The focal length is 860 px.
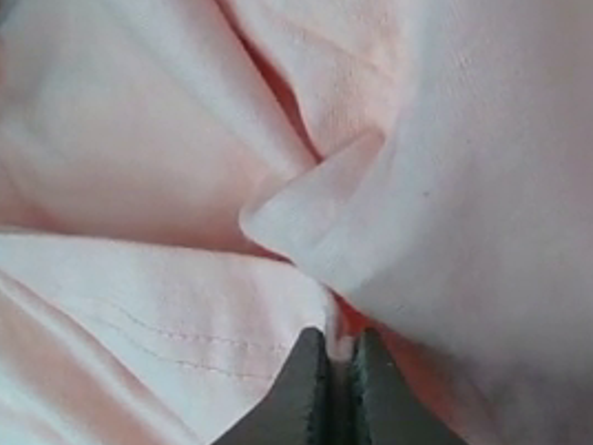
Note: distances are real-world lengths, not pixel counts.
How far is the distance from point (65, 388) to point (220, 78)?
0.317ft

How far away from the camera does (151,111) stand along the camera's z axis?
0.181m

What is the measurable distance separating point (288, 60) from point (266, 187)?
1.00 inches

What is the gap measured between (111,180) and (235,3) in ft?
0.197

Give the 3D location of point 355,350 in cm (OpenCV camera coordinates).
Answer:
(1.0, 2.1, 14.0)

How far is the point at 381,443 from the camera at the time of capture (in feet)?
0.313

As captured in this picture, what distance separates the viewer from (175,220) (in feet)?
0.610

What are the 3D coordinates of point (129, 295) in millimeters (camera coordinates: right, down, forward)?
(-35, 15, 182)

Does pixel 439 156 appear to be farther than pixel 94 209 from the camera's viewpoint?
No

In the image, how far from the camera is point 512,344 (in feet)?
0.427

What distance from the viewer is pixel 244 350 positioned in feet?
0.557

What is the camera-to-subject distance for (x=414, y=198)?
12.9cm

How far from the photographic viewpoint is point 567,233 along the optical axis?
0.122 m

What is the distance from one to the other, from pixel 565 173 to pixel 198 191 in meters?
0.084

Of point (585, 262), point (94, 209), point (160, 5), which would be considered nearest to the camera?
point (585, 262)

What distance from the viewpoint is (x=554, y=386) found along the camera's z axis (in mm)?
129

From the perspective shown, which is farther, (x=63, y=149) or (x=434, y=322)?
(x=63, y=149)

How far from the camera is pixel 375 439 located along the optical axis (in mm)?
97

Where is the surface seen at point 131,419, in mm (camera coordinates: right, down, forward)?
(-38, 46, 203)

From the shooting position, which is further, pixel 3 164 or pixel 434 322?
pixel 3 164

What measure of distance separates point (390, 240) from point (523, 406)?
34 mm

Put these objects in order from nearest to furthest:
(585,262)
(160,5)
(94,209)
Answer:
(585,262), (160,5), (94,209)

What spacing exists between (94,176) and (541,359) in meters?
0.111
